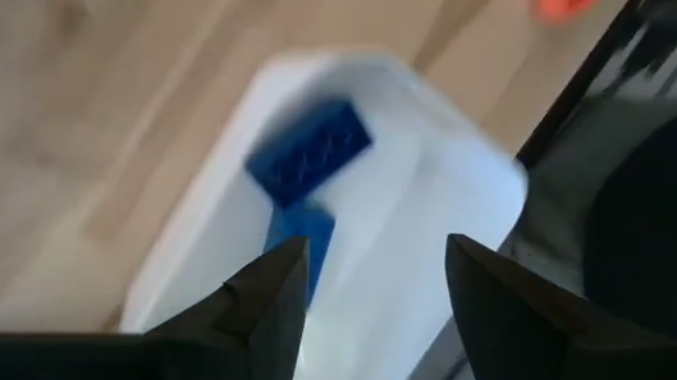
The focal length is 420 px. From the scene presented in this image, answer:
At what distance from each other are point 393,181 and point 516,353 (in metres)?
0.206

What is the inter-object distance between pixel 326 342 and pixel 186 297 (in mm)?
107

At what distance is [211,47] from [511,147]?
226mm

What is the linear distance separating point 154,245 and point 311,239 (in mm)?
85

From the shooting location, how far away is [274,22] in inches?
8.14

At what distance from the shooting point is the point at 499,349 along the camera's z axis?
0.255 ft

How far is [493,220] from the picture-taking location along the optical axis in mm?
224

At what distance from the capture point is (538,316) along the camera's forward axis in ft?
0.215

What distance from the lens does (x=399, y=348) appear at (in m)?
0.265

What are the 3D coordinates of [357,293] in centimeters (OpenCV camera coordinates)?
(1.4, 7.3, 29.5)

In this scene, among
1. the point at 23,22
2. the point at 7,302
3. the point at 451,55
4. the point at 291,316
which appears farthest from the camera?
the point at 451,55

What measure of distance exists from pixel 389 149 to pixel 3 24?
0.198 m

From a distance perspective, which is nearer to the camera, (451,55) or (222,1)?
(222,1)

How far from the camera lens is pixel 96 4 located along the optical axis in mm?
174

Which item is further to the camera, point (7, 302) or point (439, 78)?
point (439, 78)

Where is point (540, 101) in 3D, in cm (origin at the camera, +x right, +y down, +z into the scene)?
(15.2, -6.6, 30.6)

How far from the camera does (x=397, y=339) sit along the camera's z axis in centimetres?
27.0

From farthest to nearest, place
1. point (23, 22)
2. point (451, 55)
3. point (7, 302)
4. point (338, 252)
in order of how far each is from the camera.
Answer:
1. point (338, 252)
2. point (451, 55)
3. point (7, 302)
4. point (23, 22)

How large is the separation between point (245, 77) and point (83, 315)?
0.502 feet

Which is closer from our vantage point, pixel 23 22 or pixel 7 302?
pixel 23 22

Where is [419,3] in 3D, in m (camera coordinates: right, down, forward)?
(0.047, -0.108, 0.236)

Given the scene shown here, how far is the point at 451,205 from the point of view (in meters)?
0.274

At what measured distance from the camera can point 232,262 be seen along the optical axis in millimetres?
248
